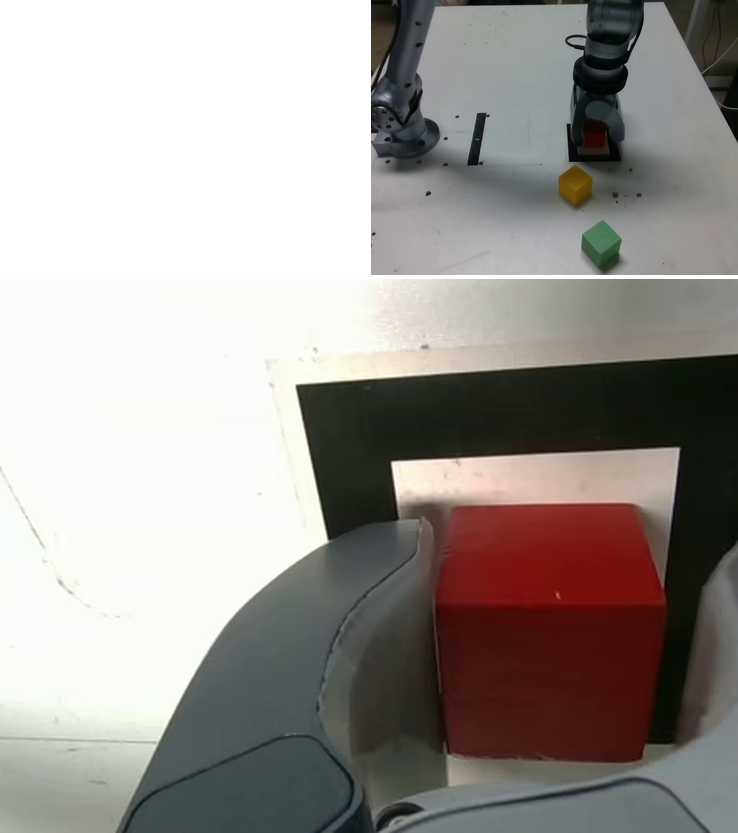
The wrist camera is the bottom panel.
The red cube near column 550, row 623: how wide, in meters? I'd put it at 0.040 m.
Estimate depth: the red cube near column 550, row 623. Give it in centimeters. Approximately 11.5 cm.
